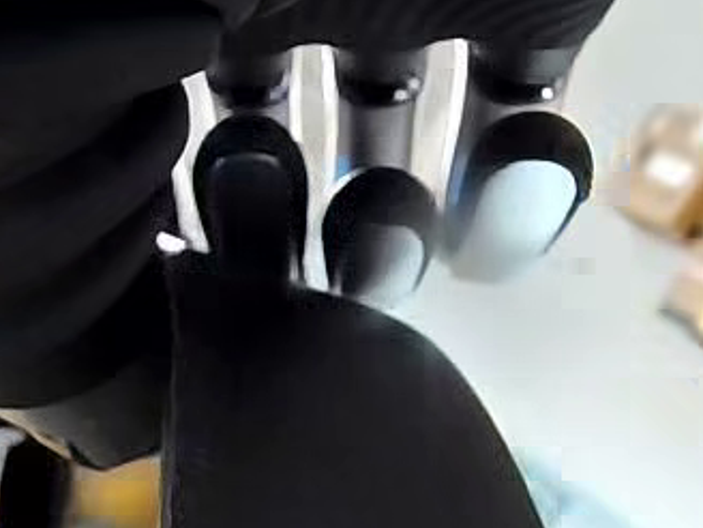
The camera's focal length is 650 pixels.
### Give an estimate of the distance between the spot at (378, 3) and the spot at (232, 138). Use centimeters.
3.9

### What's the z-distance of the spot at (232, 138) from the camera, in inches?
4.5

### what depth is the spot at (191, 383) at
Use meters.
0.069

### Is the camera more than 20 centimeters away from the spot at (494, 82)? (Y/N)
N.

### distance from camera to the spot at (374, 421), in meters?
0.071

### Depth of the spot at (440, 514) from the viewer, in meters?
0.062

